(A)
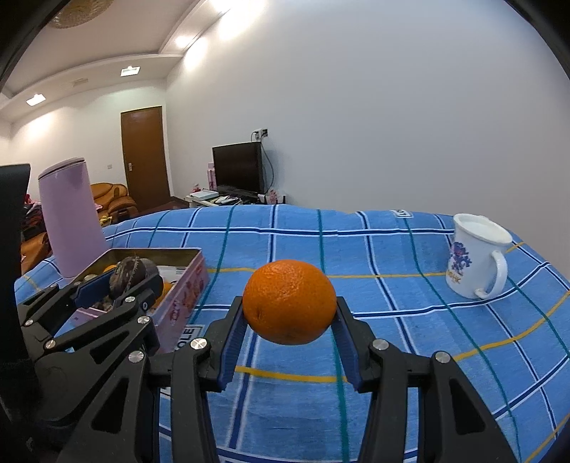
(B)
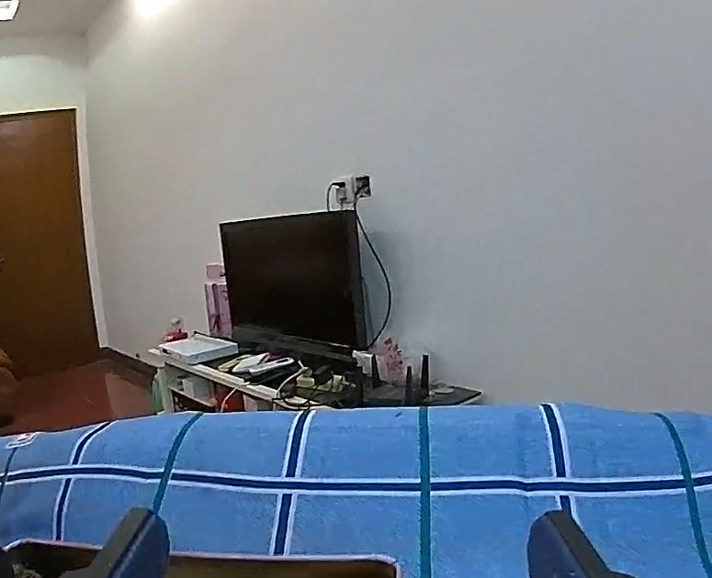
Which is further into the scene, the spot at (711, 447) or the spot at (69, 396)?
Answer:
the spot at (69, 396)
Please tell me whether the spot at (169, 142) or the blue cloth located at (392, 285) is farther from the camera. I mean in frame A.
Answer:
the spot at (169, 142)
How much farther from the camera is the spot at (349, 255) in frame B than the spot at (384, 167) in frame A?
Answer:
24.5 inches
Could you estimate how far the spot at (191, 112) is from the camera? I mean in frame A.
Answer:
99.4 inches
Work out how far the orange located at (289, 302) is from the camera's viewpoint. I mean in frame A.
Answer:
3.7 inches
